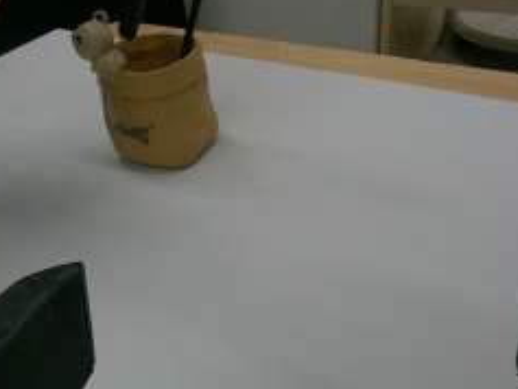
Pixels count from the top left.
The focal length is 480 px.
To fit around the tan cup seen at [160, 114], the fingers should spread 0.076 meters.
The distance from the camera to the tan cup seen at [160, 114] is 0.324 meters.
